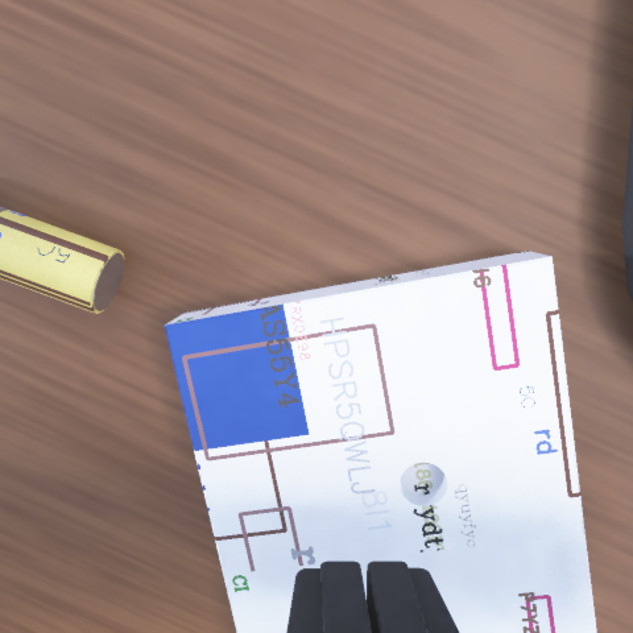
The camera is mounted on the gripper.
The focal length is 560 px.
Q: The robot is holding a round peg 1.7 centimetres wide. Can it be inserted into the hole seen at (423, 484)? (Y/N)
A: N.
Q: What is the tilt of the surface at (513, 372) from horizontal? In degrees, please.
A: 0
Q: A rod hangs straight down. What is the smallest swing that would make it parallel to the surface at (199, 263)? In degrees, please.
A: 90
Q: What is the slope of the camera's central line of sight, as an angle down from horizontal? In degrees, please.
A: 79
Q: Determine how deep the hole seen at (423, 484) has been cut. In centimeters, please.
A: 0.4
